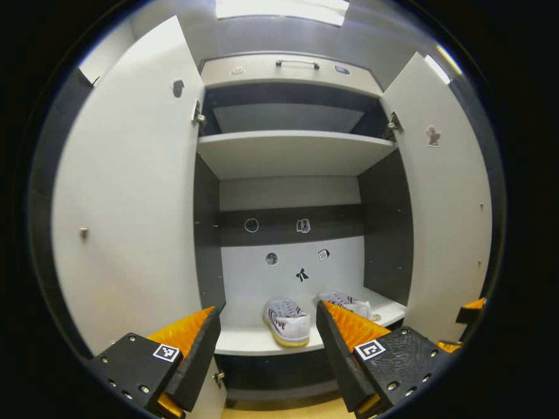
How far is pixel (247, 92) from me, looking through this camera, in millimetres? It's about 334 mm away.
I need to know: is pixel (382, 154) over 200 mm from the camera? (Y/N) Y.
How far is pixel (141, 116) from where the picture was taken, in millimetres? Somewhere near 149 mm.
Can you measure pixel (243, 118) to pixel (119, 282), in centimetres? Just about 45.6 cm.
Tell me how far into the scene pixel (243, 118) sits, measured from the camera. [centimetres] Around 43.5 cm.
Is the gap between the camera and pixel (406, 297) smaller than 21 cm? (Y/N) N.
